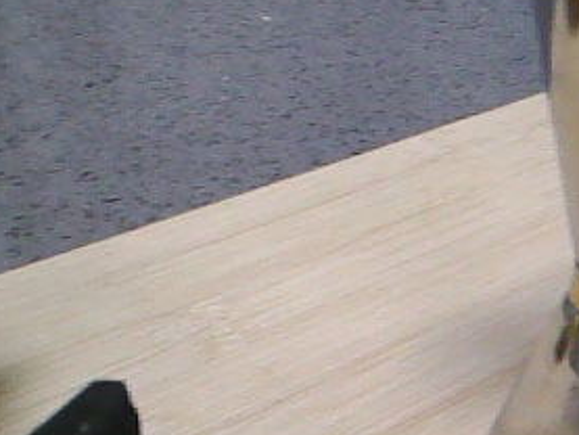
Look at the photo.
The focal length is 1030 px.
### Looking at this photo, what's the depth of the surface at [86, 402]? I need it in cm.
10.7 cm

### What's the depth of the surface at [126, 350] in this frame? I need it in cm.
24.7 cm

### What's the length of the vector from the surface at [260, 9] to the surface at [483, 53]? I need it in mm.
102 mm

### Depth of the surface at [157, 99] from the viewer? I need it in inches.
15.2 in

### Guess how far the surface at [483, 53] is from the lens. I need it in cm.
41.4 cm

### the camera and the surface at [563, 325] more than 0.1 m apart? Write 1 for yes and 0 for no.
1

